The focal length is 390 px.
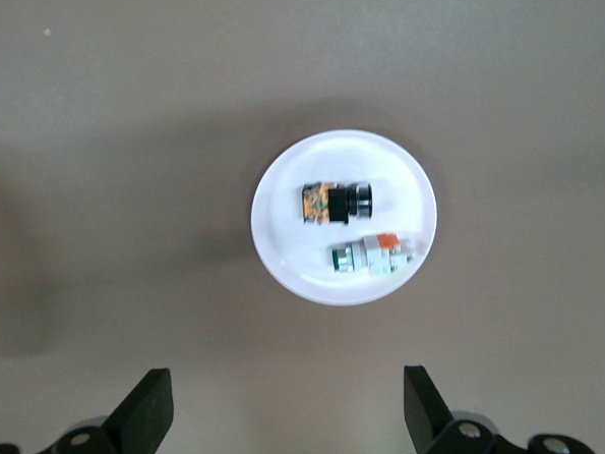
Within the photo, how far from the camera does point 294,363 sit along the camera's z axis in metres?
0.48

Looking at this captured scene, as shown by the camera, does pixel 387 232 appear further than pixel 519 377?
No

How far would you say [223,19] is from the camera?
13.75 inches

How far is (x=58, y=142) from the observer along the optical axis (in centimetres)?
39.4

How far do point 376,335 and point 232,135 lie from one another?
0.911ft

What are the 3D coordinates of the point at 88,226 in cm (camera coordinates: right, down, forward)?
(-22.8, 0.0, 42.5)

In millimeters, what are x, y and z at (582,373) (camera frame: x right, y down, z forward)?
(347, 181, 472)

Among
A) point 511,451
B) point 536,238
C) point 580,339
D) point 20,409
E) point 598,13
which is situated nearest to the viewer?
point 511,451

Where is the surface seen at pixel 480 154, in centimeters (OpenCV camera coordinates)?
(17.6, -7.2, 38.3)

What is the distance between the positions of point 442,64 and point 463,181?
11.5 centimetres

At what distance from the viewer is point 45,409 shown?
522 mm

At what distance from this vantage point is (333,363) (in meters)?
0.48

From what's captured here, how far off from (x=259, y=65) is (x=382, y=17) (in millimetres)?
117

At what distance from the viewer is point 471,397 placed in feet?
1.61

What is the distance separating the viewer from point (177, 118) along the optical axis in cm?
38.1

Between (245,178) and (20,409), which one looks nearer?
(245,178)

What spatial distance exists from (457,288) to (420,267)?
51mm

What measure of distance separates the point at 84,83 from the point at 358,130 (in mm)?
262

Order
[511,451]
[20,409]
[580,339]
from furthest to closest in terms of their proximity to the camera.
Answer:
[20,409] > [580,339] > [511,451]

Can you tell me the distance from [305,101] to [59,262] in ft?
1.06

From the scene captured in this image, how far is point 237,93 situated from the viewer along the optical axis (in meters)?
0.37

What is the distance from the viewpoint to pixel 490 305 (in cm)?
44.3

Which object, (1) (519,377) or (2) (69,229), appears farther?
(1) (519,377)
